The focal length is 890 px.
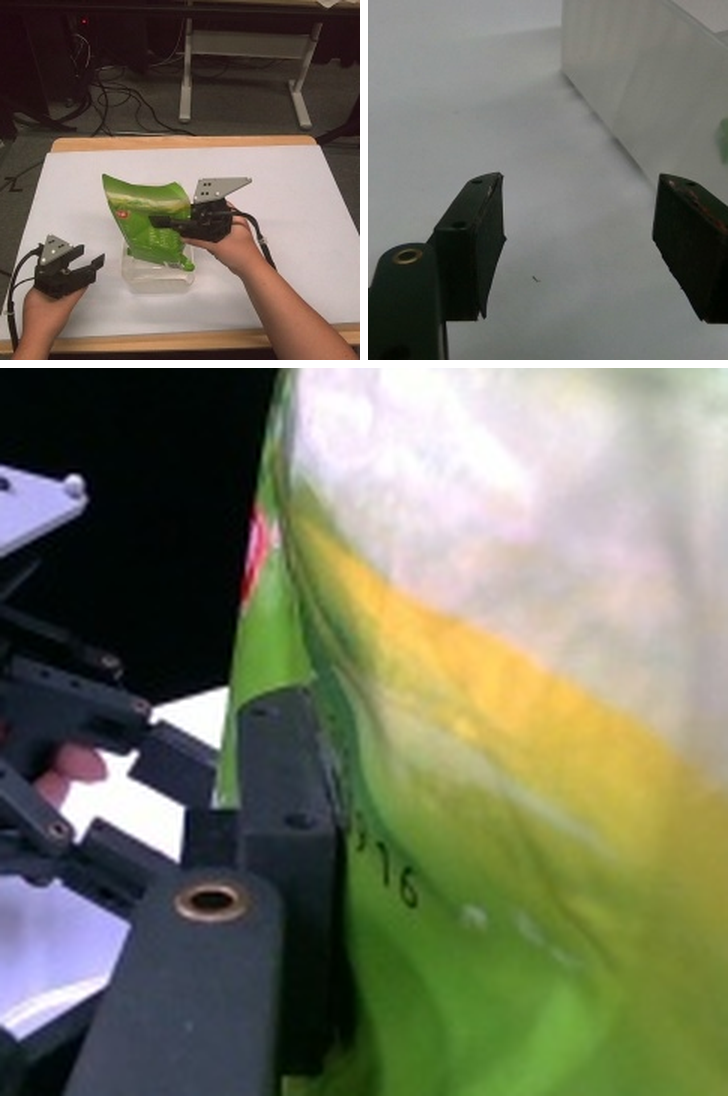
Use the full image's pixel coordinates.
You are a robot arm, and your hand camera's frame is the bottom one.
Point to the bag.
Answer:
(648, 749)

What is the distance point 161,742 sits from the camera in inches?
11.29

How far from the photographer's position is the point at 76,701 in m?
0.275

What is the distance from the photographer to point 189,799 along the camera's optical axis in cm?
29.2

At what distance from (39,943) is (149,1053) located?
0.295 meters

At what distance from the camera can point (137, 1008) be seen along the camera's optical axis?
2.33 inches

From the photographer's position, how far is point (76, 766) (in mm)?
293

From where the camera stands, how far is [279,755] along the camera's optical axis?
0.094 meters

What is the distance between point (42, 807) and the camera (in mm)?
231

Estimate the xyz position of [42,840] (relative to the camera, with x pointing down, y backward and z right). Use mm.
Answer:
(29, -227, -85)

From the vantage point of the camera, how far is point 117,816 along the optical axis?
0.374 meters

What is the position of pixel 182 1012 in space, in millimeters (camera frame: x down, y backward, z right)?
(19, -59, -12)

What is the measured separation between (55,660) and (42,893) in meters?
0.110
